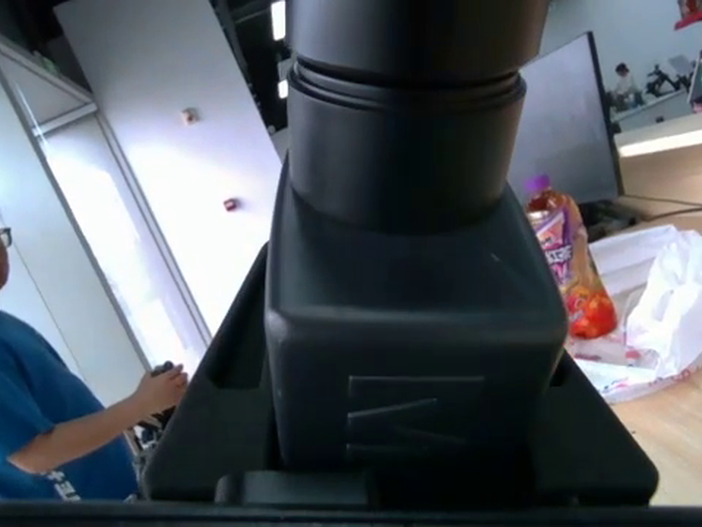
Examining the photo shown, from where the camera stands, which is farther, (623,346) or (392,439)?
(623,346)

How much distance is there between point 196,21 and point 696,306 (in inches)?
118.88

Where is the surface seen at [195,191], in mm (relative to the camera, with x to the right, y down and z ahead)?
(-950, -441, 2865)

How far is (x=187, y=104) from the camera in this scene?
2.815m

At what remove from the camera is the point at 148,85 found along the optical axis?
278.2 centimetres

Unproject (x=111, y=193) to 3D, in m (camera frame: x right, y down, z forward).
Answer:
(-1.474, -0.429, 2.879)

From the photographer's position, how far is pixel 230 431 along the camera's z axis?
7.0 centimetres

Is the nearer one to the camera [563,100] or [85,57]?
[563,100]

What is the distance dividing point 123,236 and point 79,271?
93.0cm

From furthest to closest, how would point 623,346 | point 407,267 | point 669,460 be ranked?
point 623,346
point 669,460
point 407,267

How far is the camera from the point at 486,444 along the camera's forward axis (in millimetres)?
66

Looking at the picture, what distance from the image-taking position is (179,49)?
2.780 m

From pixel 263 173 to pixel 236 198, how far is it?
22.7 centimetres

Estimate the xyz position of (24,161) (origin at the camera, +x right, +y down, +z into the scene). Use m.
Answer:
(-1.416, -0.441, 2.006)

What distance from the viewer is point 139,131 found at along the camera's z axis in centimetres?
280.1

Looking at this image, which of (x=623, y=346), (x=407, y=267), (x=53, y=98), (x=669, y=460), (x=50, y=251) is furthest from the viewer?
(x=53, y=98)

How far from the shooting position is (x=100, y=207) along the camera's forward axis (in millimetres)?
2904

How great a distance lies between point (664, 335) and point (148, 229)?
9.585 ft

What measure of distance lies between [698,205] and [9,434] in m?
1.283

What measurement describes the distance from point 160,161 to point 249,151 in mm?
537

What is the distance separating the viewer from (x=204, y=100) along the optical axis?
9.259ft

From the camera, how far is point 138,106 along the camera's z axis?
109.74 inches

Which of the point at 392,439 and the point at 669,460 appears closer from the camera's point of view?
the point at 392,439
